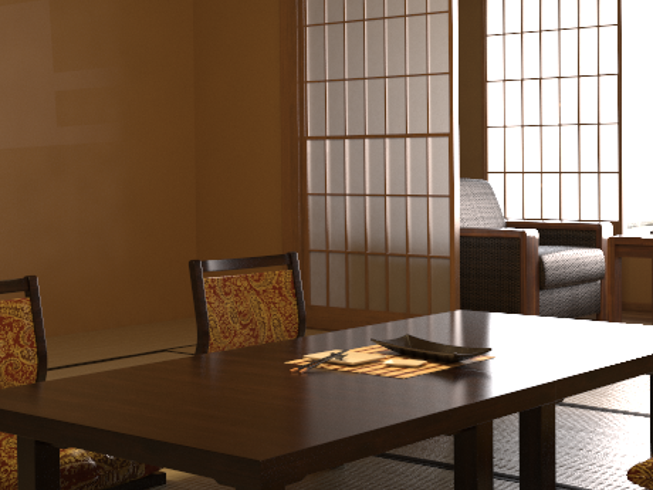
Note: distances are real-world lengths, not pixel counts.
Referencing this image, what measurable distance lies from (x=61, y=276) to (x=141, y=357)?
0.97 meters

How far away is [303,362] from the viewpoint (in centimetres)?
330

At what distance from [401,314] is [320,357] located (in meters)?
2.94

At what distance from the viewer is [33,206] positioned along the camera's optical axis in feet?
20.9

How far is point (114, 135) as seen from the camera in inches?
265

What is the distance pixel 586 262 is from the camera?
21.4 feet

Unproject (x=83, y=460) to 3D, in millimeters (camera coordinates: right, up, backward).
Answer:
(-620, -550, -3280)

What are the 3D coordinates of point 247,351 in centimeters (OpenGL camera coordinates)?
(-22, -29, -353)

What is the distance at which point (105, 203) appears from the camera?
6.72m

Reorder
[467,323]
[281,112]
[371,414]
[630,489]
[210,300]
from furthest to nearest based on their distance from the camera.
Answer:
[281,112]
[210,300]
[467,323]
[630,489]
[371,414]

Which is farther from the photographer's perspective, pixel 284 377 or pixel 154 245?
pixel 154 245

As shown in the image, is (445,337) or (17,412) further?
(445,337)

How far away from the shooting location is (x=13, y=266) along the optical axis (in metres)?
6.31

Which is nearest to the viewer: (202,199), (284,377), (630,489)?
(284,377)

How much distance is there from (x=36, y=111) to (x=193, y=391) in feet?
12.3

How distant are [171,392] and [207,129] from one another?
4.29 metres

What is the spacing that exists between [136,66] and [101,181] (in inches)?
26.2

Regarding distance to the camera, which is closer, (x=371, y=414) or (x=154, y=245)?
(x=371, y=414)

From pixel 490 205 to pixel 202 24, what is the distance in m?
1.91

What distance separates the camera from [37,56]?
6359 mm

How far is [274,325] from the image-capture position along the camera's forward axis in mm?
4596

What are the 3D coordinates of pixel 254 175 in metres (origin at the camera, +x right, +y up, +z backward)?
(-0.39, 0.38, -6.86)

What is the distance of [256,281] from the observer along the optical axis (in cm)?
457
